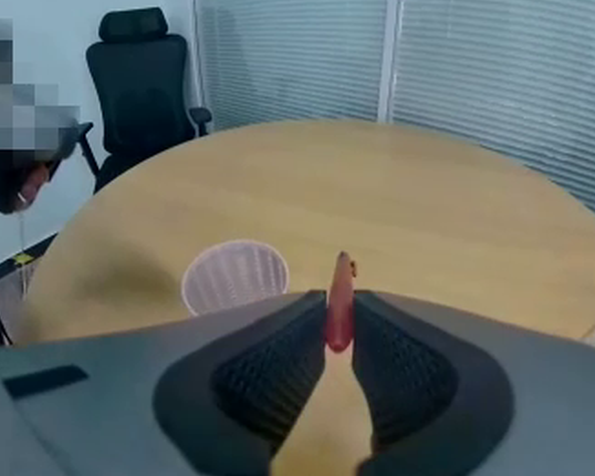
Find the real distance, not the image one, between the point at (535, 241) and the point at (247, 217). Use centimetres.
46.9

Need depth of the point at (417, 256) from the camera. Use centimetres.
36.6

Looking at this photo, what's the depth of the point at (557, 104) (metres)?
0.451

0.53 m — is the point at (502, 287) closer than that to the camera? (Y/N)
Y

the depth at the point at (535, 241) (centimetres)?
35.5

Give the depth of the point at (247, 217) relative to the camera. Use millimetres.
448

